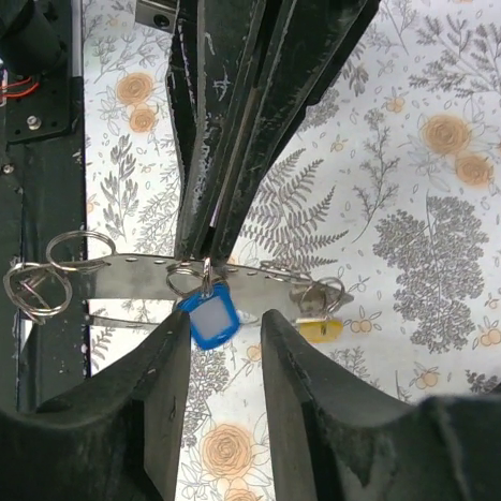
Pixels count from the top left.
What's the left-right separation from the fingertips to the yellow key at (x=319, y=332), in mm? Right 73 millimeters.
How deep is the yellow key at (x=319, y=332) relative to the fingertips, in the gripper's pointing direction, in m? 0.112 meters.
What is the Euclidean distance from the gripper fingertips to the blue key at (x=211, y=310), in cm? 1.3 centimeters.
